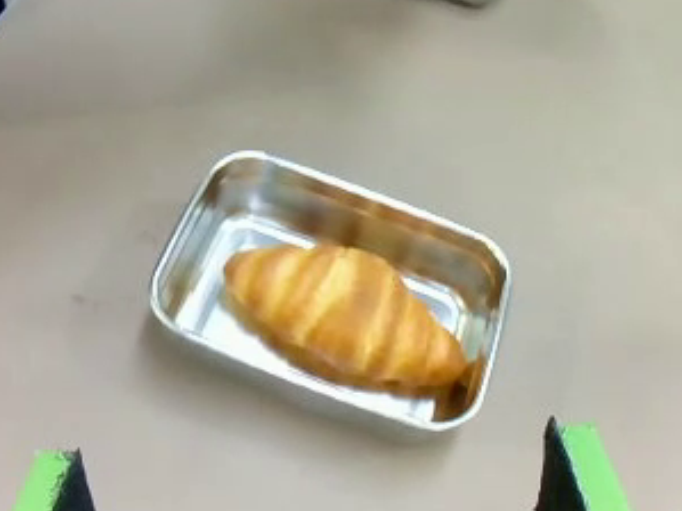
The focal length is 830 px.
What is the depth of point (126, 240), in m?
0.502
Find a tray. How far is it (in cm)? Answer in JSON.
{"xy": [256, 201], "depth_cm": 50.4}
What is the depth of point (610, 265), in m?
0.547
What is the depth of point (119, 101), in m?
0.562
